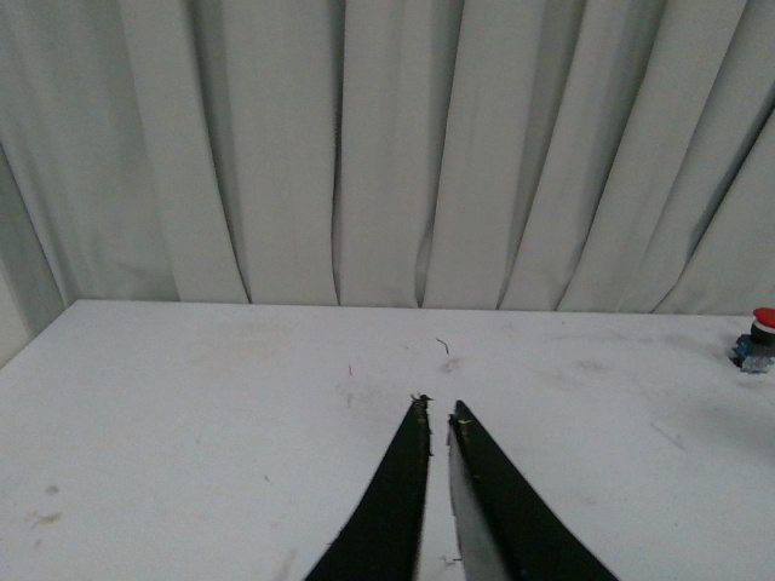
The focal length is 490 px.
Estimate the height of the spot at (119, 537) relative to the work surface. Around 0.0 centimeters.
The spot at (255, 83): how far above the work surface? Around 29.7 centimeters.
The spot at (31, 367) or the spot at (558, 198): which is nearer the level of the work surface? The spot at (31, 367).
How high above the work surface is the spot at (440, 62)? Around 32.3 centimeters.
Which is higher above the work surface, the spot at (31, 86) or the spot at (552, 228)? The spot at (31, 86).
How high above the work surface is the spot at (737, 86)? Around 31.3 centimeters.
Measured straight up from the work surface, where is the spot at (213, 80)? Around 29.8 centimeters.
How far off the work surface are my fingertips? Around 29.7 centimeters.
